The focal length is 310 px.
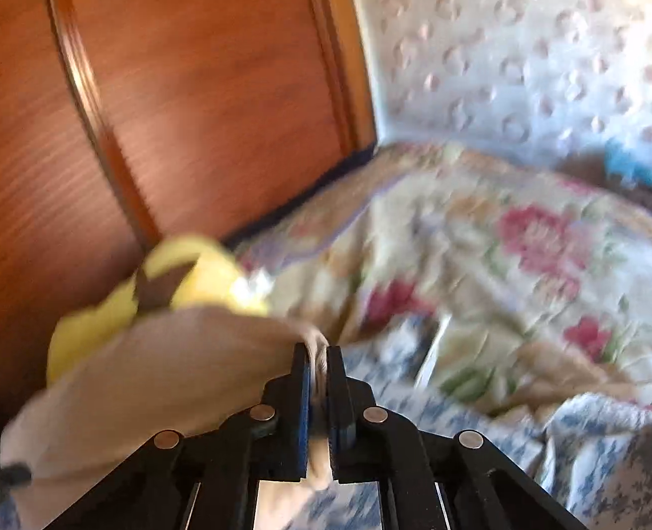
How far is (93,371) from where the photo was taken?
178 mm

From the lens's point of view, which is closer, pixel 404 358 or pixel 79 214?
pixel 404 358

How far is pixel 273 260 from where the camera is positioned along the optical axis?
0.64 m

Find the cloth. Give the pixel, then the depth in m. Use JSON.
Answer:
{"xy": [163, 381], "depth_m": 0.156}

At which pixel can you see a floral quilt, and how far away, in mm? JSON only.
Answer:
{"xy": [525, 266], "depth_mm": 573}

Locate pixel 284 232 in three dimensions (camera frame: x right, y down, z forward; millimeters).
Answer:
(-96, -75, 708)

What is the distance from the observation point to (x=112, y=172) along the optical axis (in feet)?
1.64

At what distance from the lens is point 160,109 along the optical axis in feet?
1.74

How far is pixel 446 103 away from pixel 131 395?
1.87 meters

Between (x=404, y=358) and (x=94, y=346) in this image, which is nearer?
(x=94, y=346)

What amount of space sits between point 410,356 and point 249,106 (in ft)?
2.20

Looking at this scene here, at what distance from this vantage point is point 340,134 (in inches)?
38.13

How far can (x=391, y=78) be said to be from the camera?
162.2 cm

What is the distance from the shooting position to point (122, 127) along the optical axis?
48.1 centimetres

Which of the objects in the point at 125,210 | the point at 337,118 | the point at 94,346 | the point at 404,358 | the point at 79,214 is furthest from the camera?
the point at 337,118

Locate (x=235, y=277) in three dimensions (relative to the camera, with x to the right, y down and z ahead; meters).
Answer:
(-0.124, 0.016, 0.413)

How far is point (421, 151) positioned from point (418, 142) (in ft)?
0.30

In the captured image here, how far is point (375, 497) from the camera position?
0.12 meters

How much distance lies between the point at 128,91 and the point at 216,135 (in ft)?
0.80
